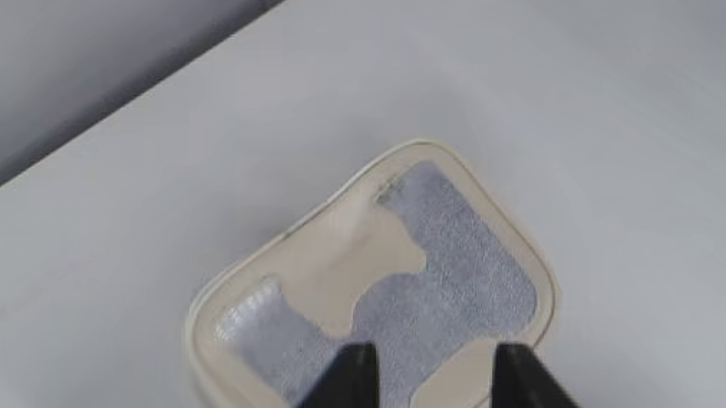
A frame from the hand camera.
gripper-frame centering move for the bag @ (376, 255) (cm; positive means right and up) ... [-2.6, -8.6]
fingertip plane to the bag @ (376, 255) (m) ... 0.234
